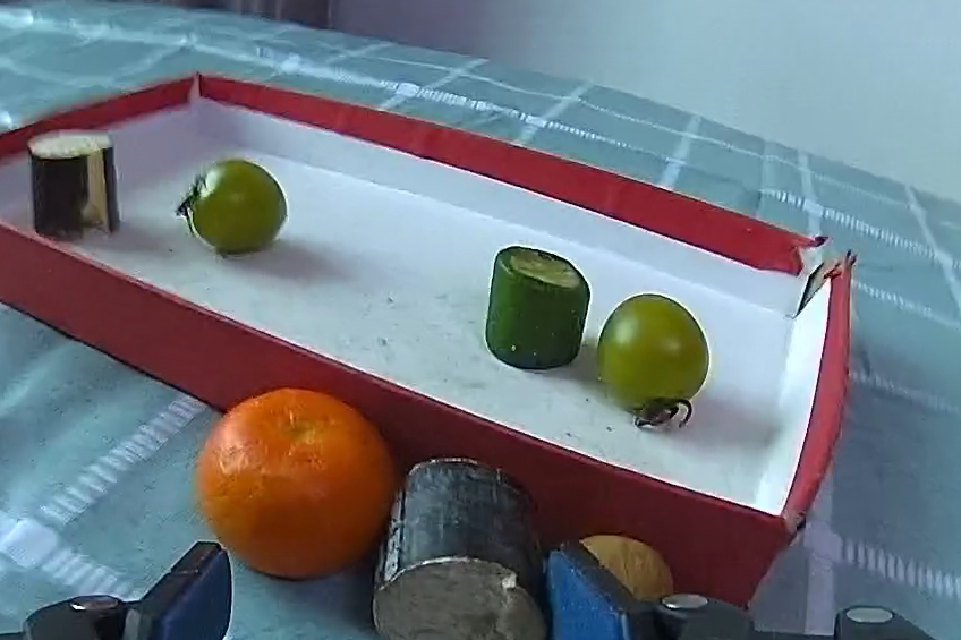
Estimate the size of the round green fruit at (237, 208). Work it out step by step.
True size ≈ 3.7 cm
Edge pixels: (202, 173), (270, 241)
Apparent size = √((270 − 202)² + (241 − 173)²) = 96 px
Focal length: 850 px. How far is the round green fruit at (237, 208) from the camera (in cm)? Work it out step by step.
Depth = focal length × true size ÷ apparent size = 850 × 3.7 ÷ 96 = 32.8 cm
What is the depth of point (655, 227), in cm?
34.0
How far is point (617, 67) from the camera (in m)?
1.152
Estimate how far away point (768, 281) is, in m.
0.322
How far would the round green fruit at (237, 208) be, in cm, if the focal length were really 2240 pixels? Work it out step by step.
Depth = focal length × true size ÷ apparent size = 2240 × 3.7 ÷ 96 = 86.3 cm
